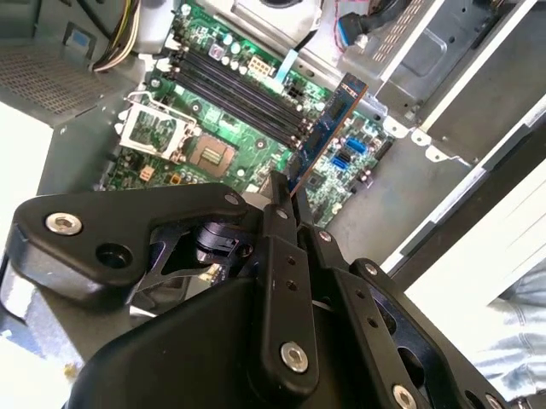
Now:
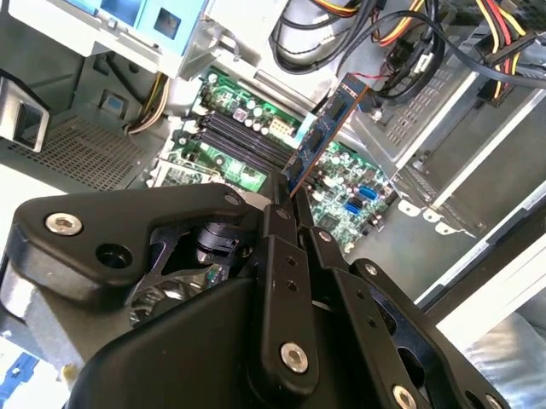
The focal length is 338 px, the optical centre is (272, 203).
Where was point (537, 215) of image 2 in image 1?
[541, 131]
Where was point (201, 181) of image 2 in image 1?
[176, 129]
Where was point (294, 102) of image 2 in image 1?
[276, 41]
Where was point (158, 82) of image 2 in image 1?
[126, 13]
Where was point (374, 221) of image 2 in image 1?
[363, 178]
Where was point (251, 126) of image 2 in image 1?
[228, 64]
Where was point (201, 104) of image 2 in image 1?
[174, 38]
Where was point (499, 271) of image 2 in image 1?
[497, 203]
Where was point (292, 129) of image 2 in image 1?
[273, 69]
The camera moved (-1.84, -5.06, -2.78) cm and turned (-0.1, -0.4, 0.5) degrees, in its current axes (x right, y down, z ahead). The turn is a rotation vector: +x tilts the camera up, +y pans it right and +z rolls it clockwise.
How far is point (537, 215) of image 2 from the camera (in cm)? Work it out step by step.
Same point in image 1: (541, 131)
Lens distortion: small
Corrected for the turn = (541, 131) rotated by (0.1, 0.4, -0.5) degrees = (544, 128)
Shift in y = 128 − 215 = -87 px
Pixels from centre = 128 − 203 = -75 px
Depth = (focal length × move down − pixels from centre × move ahead) ÷ shift = (338 × (-5.06) − (-75) × (-2.78)) ÷ (-87) = (-1710.28 − 208.5) ÷ (-87) = -1918.78 ÷ (-87) = 22.1 cm
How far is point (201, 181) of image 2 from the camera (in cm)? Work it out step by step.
Same point in image 1: (176, 129)
Lens distortion: small
Corrected for the turn = (176, 129) rotated by (0.1, 0.4, -0.5) degrees = (178, 129)
Shift in y = 129 − 181 = -52 px
Pixels from centre = 129 − 203 = -74 px
Depth = (focal length × move down − pixels from centre × move ahead) ÷ shift = (338 × (-5.06) − (-74) × (-2.78)) ÷ (-52) = (-1710.28 − 205.72) ÷ (-52) = -1916 ÷ (-52) = 36.8 cm
